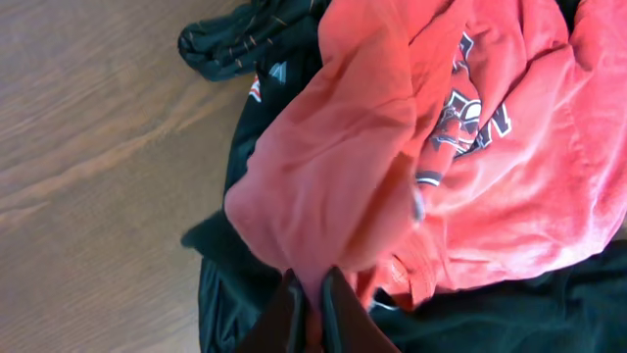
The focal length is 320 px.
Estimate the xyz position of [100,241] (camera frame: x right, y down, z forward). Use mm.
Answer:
(-198, 63, 296)

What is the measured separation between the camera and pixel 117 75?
309 mm

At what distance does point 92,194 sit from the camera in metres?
0.301

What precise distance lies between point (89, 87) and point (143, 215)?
0.453ft

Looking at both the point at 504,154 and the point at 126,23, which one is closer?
the point at 504,154

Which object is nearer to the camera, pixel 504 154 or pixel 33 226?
pixel 504 154

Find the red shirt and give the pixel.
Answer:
[392,146]

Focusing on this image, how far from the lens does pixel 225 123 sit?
30.1cm

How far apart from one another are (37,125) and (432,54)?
1.208ft

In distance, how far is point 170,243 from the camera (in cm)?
29.3

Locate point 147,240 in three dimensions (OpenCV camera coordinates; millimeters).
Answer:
(-152, 61, 295)

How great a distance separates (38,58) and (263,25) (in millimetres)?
230

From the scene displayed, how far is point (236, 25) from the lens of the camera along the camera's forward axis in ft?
0.965

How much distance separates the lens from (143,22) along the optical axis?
0.313 meters

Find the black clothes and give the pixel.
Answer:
(235,294)

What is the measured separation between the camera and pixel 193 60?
29.8 cm

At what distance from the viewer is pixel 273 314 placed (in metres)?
0.065

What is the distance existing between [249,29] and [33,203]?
264 mm
